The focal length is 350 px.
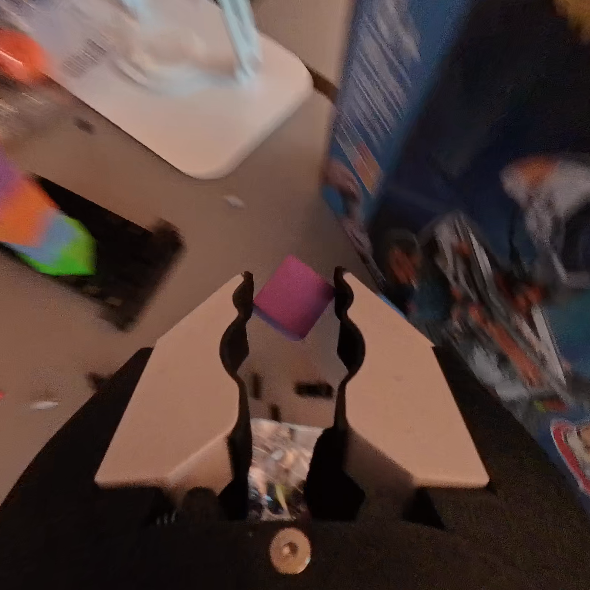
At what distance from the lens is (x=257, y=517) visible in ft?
0.661

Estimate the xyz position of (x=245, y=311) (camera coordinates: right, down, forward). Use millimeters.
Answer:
(-17, 6, 120)

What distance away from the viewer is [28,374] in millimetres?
219

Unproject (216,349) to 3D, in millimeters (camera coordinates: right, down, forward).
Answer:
(-20, 14, 91)

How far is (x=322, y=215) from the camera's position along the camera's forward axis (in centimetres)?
29.3

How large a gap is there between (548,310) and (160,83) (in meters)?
0.328

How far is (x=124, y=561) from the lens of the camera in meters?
0.046

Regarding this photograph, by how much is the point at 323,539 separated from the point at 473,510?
0.027 metres

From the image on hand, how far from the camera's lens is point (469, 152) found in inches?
5.54

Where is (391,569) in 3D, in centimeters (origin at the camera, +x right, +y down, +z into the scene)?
(1.3, 3.7, 4.6)

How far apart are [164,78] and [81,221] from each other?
6.11 inches

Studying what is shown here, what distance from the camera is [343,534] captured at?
5.0 cm

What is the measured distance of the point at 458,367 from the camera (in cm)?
8.6

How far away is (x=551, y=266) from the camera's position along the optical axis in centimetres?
12.7

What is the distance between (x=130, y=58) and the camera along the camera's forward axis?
306 millimetres

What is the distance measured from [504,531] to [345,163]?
0.224 meters
